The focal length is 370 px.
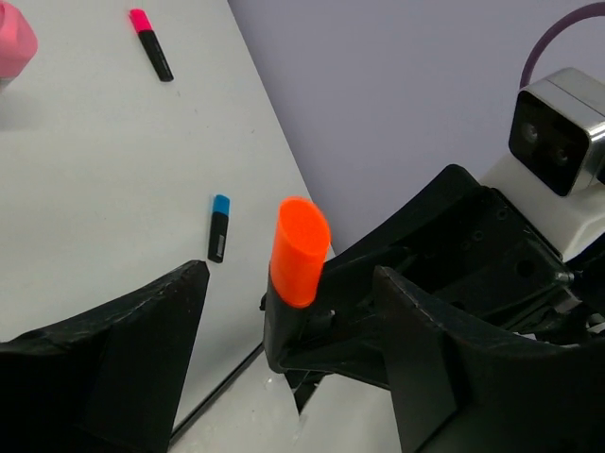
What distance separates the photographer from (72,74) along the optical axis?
0.43 m

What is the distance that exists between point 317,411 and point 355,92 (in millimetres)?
628

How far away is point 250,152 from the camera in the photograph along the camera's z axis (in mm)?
695

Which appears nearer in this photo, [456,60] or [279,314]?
[279,314]

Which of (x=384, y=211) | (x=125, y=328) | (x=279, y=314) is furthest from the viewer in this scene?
(x=384, y=211)

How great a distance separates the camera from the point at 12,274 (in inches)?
12.48

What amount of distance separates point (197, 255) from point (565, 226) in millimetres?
428

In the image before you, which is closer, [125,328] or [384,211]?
[125,328]

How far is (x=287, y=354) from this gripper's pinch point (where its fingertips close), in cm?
4.7

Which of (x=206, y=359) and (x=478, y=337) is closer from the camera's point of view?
(x=478, y=337)

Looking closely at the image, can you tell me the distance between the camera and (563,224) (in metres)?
0.17

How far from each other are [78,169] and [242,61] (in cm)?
49.8

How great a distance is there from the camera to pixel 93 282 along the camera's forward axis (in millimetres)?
373

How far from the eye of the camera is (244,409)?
48.1 cm

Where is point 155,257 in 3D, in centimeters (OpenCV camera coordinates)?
(-17.7, 3.3, 44.5)

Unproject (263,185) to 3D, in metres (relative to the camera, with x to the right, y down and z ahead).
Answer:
(-0.074, -0.083, 0.696)

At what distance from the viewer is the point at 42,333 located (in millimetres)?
77

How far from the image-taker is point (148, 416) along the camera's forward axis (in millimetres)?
101

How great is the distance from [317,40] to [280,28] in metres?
0.09

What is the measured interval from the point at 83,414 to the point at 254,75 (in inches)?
32.69

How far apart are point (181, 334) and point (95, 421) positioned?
0.164 feet

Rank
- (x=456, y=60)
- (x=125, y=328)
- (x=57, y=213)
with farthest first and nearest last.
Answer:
(x=456, y=60) > (x=57, y=213) > (x=125, y=328)

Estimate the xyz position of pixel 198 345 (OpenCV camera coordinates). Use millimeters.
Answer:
(-128, 143, 457)

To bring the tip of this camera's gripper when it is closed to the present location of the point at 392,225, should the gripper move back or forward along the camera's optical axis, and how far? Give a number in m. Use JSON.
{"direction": "forward", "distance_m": 0.044}

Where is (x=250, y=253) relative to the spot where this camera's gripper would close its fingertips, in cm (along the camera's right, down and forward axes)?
(-7.9, 2.1, 44.9)

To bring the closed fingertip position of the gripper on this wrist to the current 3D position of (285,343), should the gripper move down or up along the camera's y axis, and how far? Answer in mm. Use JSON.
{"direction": "down", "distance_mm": 35}

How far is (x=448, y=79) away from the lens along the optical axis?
711mm
